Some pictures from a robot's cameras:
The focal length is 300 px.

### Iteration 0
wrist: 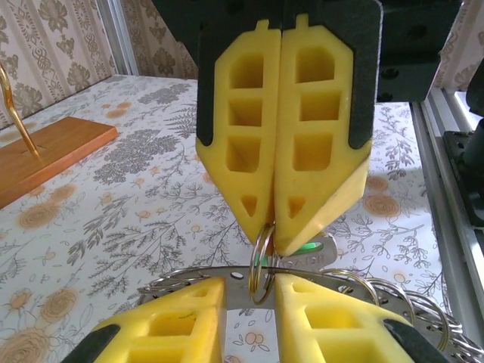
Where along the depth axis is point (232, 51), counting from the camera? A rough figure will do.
0.09 m
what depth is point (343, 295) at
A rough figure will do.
0.07 m
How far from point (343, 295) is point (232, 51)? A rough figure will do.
0.08 m
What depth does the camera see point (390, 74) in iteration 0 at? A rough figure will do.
0.12 m

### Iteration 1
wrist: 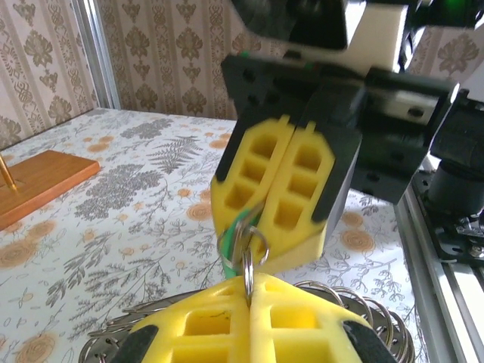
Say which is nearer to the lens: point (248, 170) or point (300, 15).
Point (300, 15)
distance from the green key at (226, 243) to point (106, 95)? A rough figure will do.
0.82 m
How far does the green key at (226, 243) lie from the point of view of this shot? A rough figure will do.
0.11 m
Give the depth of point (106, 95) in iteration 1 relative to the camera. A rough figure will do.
0.80 m
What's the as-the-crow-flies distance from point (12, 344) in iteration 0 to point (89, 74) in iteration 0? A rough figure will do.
0.66 m

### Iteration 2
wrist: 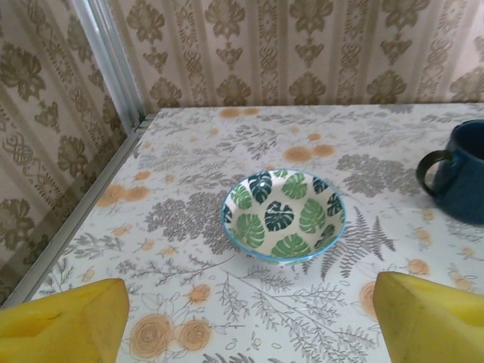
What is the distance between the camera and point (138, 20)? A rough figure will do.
0.51 m
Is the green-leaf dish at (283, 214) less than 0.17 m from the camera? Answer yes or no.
No
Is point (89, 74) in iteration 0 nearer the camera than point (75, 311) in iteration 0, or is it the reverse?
Point (75, 311) in iteration 0
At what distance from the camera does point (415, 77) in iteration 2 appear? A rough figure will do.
0.52 m
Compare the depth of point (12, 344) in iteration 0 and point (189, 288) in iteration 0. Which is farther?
Point (12, 344) in iteration 0
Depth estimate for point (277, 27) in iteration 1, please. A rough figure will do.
0.11 m
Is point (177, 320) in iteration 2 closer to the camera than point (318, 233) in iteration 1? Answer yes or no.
No
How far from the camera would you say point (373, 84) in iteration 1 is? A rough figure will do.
0.13 m
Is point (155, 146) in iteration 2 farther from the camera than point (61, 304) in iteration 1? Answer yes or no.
Yes
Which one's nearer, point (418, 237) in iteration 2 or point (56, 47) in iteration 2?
Point (418, 237) in iteration 2
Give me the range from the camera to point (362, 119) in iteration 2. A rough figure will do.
0.51 m
